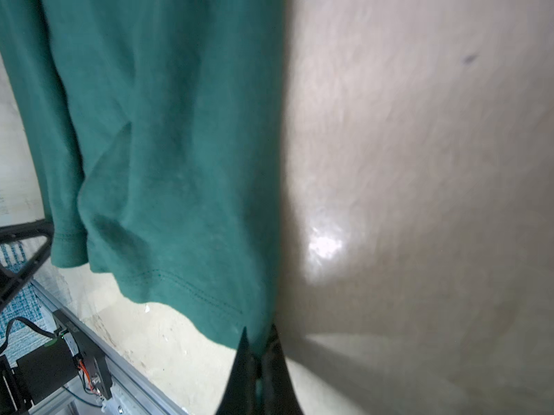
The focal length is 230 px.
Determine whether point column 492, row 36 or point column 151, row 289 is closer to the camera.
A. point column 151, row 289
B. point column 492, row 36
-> B
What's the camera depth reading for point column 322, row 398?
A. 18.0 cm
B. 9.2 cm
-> B
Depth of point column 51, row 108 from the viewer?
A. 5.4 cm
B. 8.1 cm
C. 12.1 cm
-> C
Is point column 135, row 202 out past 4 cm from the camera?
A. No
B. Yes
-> B
